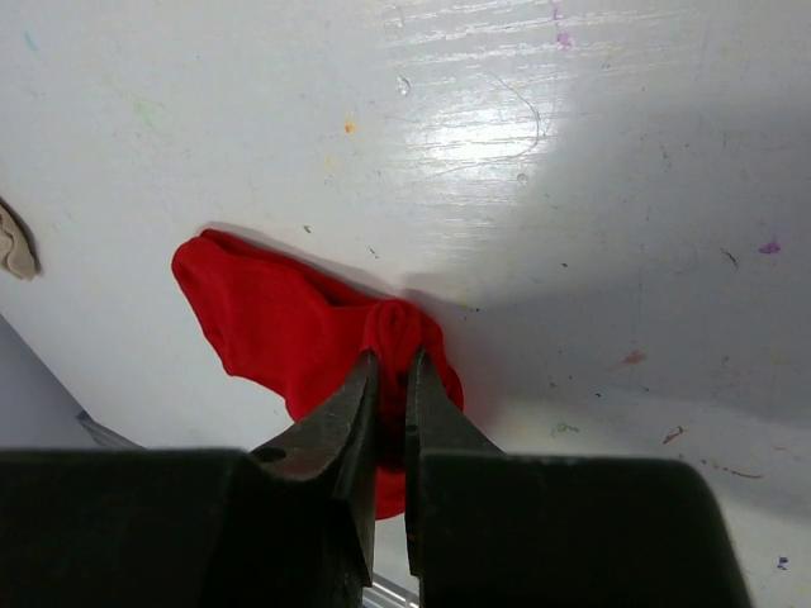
Give me the depth of the red sock seen at (x=285, y=326). I need it in cm. -> 18.2cm
Give me the depth of the beige sock seen at (x=18, y=260). I need it in cm. -> 31.7cm
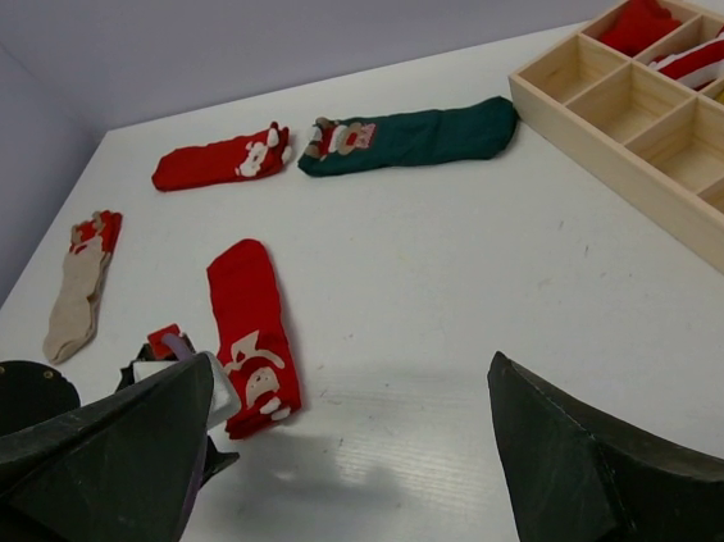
Give me the depth of the red sock seen at (x=255, y=358). I need it in cm. -> 49.5cm
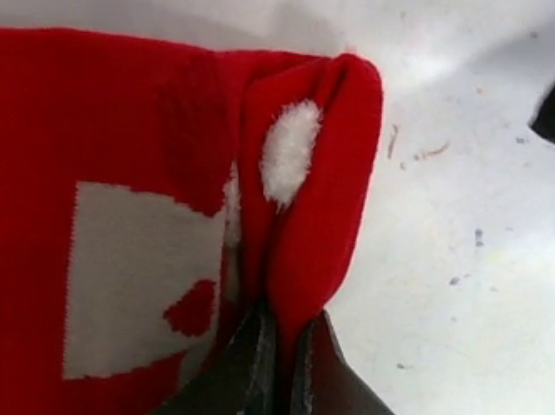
Give me the depth of the sock. I need it in cm. -> 11.3cm
